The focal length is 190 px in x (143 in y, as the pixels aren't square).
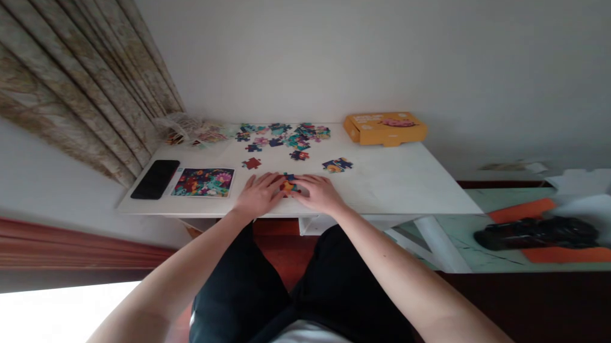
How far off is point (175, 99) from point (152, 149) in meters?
0.23

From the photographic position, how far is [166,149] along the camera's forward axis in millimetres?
542

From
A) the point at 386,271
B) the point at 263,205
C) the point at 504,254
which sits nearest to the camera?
the point at 386,271

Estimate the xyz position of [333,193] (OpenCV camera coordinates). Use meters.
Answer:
(0.061, 0.068, 0.475)

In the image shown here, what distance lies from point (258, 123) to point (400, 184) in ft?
1.78

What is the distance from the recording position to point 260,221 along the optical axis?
1143 mm

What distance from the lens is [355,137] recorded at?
2.182 feet

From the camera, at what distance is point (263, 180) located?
0.49m

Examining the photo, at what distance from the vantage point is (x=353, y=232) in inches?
16.18

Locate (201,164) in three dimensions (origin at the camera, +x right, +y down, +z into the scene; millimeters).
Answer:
(-324, -26, 531)

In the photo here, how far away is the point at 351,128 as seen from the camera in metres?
0.67

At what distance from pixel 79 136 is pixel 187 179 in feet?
0.87

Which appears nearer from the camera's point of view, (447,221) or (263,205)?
(263,205)

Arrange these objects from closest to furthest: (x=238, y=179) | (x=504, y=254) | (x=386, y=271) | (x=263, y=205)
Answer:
(x=386, y=271)
(x=263, y=205)
(x=238, y=179)
(x=504, y=254)

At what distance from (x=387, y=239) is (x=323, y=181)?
20.1 centimetres

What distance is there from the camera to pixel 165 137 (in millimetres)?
575

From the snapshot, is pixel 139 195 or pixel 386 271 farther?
pixel 139 195

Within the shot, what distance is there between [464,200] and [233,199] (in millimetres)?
581

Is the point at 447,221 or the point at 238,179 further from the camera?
the point at 447,221

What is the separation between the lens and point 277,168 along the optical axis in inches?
21.99

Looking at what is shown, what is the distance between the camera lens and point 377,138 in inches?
25.77

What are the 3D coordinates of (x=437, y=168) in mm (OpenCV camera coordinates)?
(378, -17, 641)

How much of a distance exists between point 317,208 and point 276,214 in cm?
9.9
